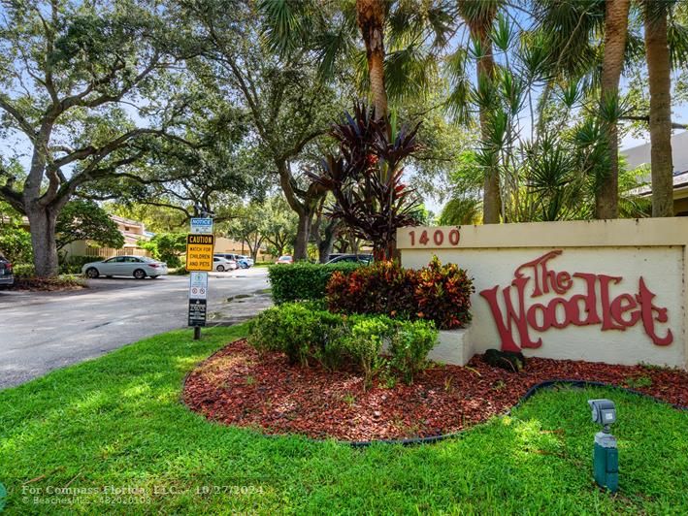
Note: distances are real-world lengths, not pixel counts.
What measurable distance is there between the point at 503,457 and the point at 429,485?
1.98 feet

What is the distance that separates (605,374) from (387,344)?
7.57 feet

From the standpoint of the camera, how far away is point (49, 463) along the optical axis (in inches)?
99.3

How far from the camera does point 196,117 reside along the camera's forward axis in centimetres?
1318

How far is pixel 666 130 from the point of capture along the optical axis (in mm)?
5538

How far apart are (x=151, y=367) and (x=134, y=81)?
35.6ft

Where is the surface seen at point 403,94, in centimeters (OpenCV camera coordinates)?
(124, -340, 771)

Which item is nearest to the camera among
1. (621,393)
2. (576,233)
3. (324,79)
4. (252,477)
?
(252,477)

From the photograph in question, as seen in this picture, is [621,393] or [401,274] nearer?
[621,393]

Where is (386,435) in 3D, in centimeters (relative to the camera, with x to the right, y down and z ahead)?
(32, 133, 279)

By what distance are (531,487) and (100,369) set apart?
4630 millimetres

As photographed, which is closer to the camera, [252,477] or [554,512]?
[554,512]

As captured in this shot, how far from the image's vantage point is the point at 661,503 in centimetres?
194

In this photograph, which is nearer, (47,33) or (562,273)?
(562,273)

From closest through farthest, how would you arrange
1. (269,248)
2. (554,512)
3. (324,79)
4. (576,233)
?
(554,512), (576,233), (324,79), (269,248)

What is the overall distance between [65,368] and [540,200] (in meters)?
6.54

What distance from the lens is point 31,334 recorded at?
6.93 m

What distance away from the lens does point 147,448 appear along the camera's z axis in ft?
8.69

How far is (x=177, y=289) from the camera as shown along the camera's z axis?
14.9 m

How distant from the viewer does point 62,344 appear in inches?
244

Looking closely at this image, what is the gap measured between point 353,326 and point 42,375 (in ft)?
12.7

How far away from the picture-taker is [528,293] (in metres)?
4.49

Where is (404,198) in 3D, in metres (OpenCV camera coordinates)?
(0.90, -0.89, 5.52)
